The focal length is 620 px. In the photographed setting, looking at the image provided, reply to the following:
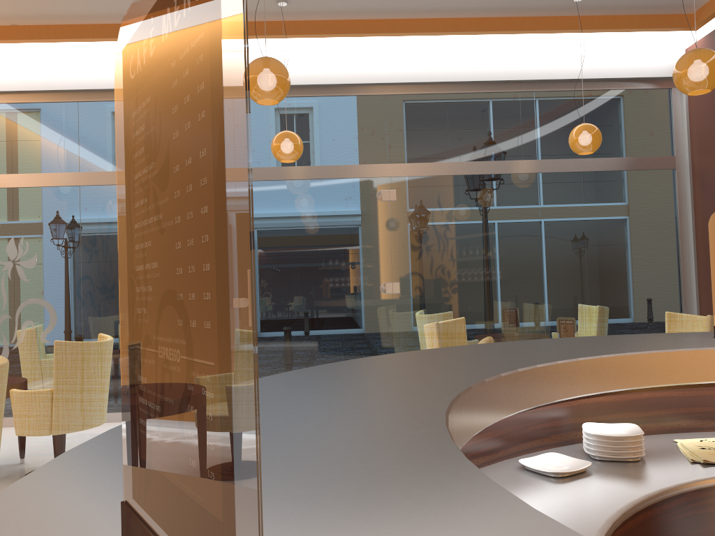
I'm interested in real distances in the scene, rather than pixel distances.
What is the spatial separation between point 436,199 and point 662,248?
2557mm

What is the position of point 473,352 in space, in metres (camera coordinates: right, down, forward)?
(0.34, 0.25, 1.83)

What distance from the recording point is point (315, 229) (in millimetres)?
6640

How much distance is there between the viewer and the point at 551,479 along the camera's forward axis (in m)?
1.50

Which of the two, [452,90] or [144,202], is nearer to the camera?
[144,202]

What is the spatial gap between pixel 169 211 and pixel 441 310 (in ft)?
20.9

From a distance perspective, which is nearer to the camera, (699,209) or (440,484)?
(440,484)

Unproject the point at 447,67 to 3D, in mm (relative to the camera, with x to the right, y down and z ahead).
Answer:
(967, -2164, 6674)

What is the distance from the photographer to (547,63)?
265 inches

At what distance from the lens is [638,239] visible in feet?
22.3

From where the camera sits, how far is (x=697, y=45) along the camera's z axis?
6562 mm

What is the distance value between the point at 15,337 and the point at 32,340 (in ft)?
0.60

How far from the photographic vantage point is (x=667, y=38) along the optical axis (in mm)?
6670

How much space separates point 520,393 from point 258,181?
18.1ft

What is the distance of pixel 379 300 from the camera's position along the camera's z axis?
6.64 metres

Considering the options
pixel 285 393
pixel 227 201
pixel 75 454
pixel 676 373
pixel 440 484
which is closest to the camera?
pixel 227 201

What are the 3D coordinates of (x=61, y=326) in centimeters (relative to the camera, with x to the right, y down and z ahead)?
(-310, 61, 649)

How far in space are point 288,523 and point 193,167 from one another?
1.11ft

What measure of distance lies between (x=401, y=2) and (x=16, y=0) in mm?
3496

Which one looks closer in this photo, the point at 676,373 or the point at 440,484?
the point at 440,484

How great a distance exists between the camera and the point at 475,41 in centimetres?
656

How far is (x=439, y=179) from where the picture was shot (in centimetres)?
671

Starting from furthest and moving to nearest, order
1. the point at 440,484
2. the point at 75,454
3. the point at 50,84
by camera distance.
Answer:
the point at 50,84 > the point at 75,454 > the point at 440,484
